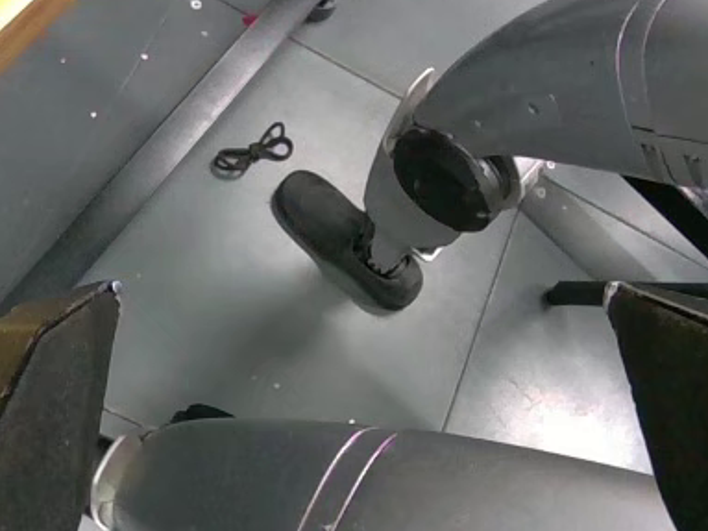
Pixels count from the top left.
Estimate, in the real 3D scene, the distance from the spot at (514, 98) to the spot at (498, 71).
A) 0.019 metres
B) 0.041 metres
A) 0.019 metres
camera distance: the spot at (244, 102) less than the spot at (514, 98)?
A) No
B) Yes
A) No
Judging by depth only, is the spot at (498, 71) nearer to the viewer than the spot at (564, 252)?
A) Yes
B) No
A) Yes
